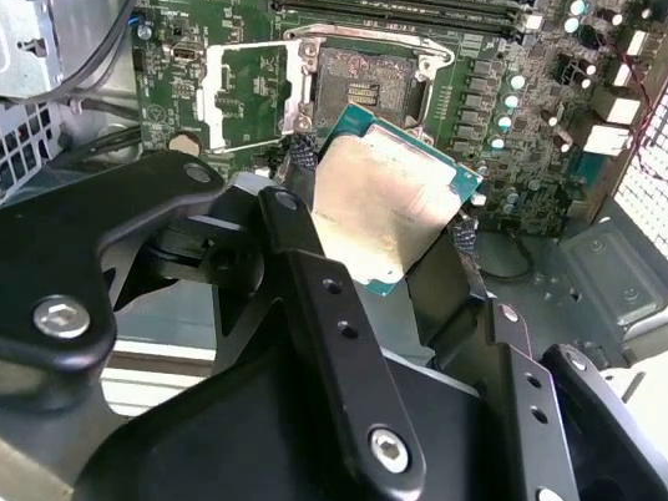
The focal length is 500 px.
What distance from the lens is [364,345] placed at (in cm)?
7.7

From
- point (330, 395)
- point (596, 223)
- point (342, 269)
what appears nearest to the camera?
point (330, 395)

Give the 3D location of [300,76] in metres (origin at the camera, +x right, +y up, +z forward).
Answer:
(-0.020, 0.105, 0.297)

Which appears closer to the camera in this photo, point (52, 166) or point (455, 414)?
point (455, 414)

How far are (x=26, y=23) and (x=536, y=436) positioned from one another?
0.823 ft

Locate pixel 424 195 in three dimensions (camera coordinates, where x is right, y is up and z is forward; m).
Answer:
(0.026, 0.016, 0.142)

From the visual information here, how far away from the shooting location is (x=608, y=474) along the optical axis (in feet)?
0.302

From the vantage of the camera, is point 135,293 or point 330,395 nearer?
point 330,395

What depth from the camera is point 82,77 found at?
25.0cm

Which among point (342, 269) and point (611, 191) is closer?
point (342, 269)

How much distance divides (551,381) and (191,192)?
0.079 meters

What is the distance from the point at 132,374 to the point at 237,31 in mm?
201

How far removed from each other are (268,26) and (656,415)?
0.301 metres

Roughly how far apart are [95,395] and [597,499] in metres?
0.089

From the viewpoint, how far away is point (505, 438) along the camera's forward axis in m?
0.078

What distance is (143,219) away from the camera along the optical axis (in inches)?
3.35

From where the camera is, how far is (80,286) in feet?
0.219

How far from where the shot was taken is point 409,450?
6.4 centimetres

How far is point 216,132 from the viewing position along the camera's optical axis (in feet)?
0.913

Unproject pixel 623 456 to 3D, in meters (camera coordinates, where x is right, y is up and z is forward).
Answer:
(0.053, -0.038, 0.091)

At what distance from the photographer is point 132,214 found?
0.084 m

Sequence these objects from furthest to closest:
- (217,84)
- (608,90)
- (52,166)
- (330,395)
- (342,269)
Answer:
(52,166) → (608,90) → (217,84) → (342,269) → (330,395)

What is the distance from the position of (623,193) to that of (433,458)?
0.934ft
